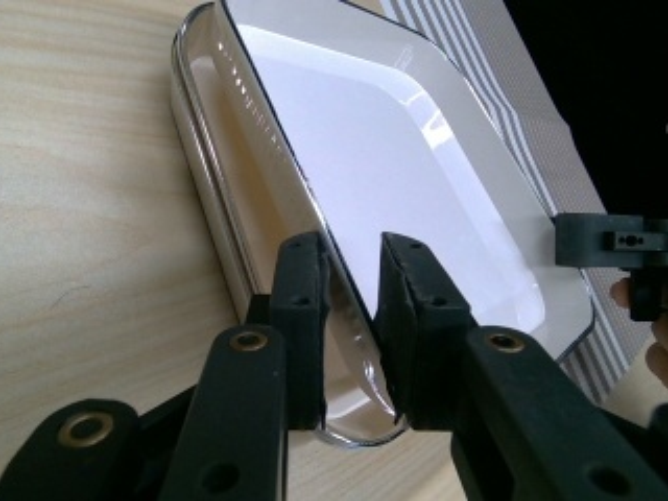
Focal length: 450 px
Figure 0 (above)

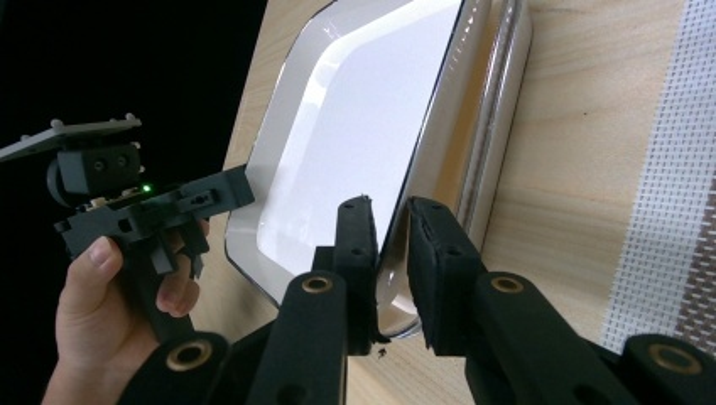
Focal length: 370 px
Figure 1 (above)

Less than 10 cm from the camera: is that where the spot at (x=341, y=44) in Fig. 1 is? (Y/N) N.
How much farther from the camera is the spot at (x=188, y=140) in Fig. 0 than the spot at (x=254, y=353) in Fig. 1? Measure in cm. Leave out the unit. 7.6
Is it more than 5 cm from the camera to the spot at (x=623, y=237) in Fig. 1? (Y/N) Y.
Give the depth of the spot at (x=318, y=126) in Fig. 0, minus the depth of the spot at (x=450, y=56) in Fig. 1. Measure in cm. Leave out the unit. 8.0
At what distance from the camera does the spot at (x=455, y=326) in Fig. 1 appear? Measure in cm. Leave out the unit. 7.3
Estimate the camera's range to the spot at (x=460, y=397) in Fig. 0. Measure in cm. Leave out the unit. 7.4
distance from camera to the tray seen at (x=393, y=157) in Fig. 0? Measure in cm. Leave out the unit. 19.3
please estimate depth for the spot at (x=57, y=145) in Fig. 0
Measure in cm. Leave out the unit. 12.2
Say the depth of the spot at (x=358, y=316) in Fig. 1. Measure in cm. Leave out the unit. 7.4
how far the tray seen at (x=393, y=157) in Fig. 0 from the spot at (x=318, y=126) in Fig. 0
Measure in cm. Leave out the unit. 3.6
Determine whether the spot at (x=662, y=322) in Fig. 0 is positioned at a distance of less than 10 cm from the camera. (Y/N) N.
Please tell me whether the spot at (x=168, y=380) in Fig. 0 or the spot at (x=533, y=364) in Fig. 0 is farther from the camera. spot at (x=168, y=380) in Fig. 0
